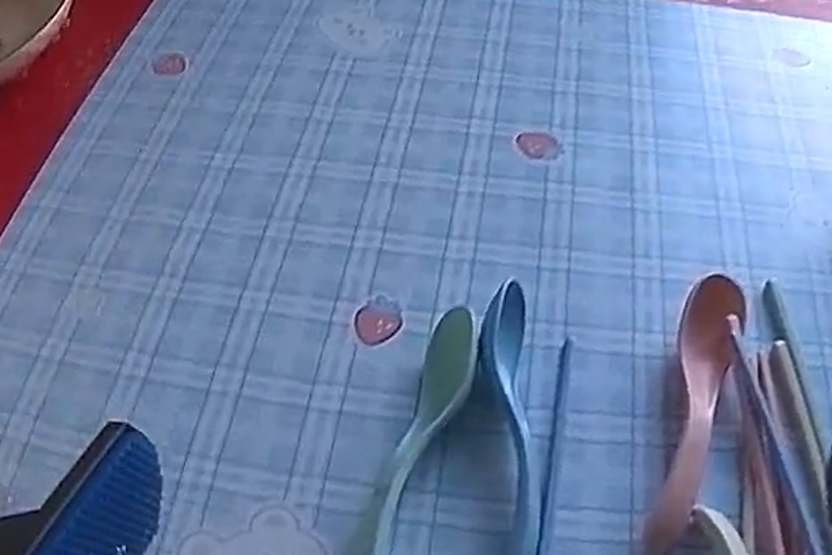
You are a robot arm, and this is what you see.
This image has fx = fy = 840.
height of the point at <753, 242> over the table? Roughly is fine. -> It's 0.00m up.
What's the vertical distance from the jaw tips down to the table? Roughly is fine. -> The tips are 0.23m up.
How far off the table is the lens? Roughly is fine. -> The camera is at 0.35m.
